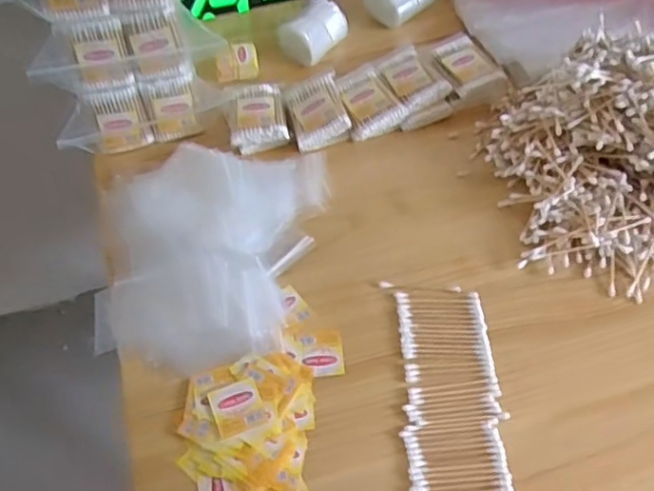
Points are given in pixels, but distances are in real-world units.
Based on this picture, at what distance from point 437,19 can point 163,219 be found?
435 mm

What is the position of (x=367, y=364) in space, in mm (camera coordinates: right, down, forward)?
(33, 98, 530)

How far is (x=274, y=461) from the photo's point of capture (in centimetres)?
47.9

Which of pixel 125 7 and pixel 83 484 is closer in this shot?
pixel 125 7

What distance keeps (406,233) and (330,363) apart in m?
0.15

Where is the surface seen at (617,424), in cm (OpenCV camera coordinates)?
(21.9, 13.5, 49.3)

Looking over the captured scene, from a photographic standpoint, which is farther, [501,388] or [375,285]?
[375,285]

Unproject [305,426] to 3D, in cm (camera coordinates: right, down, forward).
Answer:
(-1.7, 14.1, 49.8)

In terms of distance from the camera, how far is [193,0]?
80.1 centimetres

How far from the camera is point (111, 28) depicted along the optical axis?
1.941 ft

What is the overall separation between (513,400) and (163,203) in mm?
355

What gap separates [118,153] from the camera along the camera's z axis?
0.67 m

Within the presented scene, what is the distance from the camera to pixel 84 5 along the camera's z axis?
56.7 cm

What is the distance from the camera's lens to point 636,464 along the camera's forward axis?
18.77 inches

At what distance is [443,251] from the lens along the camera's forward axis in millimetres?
596

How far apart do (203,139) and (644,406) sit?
486 millimetres

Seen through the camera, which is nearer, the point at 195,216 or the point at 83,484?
the point at 195,216

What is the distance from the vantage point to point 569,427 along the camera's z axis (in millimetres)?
495

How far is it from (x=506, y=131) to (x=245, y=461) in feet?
1.31

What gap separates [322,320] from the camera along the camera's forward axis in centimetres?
55.7

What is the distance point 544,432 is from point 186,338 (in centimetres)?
29.2

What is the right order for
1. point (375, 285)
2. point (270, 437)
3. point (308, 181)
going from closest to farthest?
1. point (270, 437)
2. point (375, 285)
3. point (308, 181)

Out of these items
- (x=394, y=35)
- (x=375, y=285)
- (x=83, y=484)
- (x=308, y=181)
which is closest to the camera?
(x=375, y=285)
